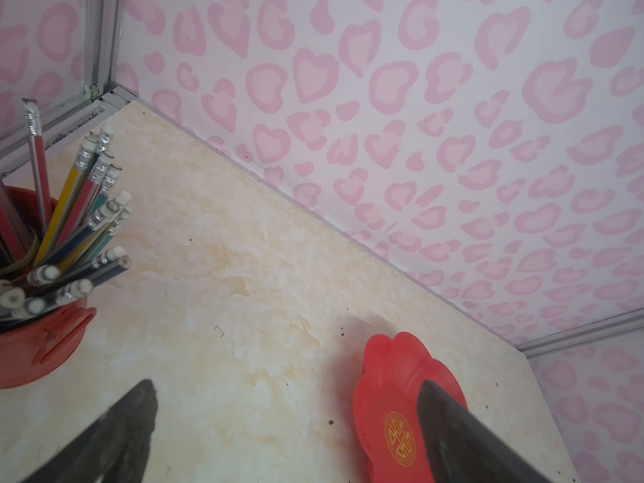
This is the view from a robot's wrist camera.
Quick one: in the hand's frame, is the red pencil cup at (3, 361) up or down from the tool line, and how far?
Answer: Go 4.9 centimeters down.
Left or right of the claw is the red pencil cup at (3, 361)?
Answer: For the red pencil cup at (3, 361), it's left.
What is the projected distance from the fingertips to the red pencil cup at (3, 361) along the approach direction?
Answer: Looks like 5.8 centimeters.
